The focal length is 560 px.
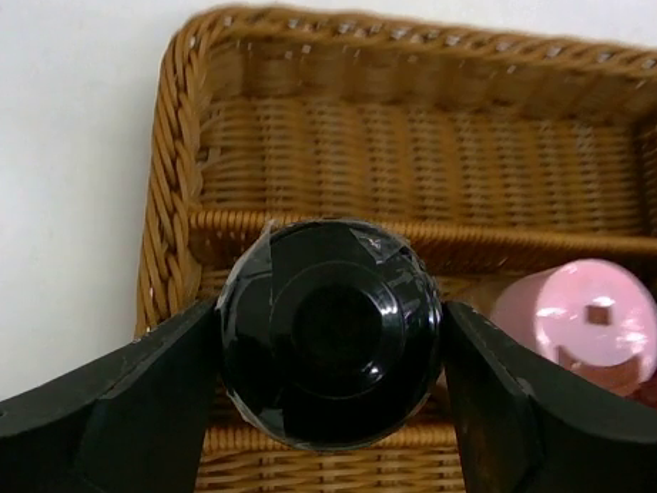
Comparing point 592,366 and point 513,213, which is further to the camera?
point 513,213

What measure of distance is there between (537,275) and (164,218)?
144mm

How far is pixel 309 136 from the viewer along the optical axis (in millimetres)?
299

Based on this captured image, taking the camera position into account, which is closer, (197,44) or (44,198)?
(197,44)

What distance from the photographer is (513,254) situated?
259mm

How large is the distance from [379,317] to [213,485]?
0.149ft

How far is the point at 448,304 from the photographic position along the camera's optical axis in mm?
128

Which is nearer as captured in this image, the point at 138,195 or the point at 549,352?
the point at 549,352

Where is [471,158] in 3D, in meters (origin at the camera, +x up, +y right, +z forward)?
(0.049, 0.080, 0.311)

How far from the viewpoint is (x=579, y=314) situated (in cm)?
18.0

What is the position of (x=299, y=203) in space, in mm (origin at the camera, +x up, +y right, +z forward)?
(23, -15, 290)

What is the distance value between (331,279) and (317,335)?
12 millimetres

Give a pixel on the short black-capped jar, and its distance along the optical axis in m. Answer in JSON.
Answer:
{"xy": [332, 332], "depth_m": 0.115}

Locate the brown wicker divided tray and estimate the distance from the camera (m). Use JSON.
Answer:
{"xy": [332, 74], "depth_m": 0.284}

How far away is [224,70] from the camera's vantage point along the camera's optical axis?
0.272 meters

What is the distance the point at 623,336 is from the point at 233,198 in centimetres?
18.8

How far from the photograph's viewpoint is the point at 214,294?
27.2cm

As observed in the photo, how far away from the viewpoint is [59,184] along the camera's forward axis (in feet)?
0.925

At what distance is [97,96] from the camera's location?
0.297 m

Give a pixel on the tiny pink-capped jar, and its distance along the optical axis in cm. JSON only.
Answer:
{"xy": [576, 317], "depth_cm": 18.0}
